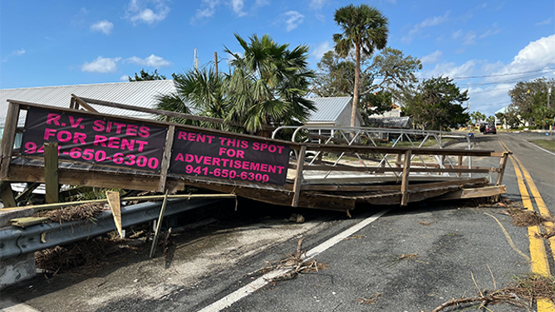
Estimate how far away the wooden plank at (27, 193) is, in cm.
517.6
